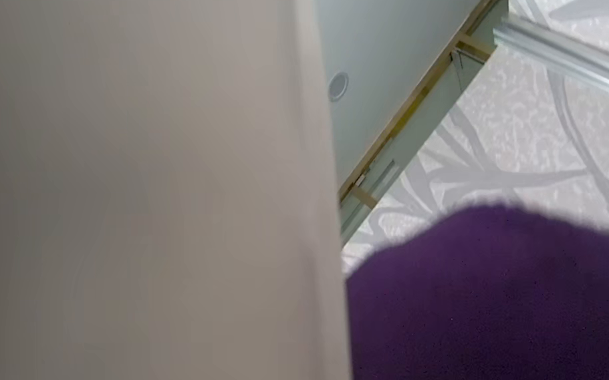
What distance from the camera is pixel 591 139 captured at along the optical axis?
24.85 inches

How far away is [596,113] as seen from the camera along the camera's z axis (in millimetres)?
639

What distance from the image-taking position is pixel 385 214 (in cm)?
74.1

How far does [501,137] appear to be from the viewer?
2.277ft

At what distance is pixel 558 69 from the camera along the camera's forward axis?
68.0cm

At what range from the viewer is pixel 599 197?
59.8 centimetres
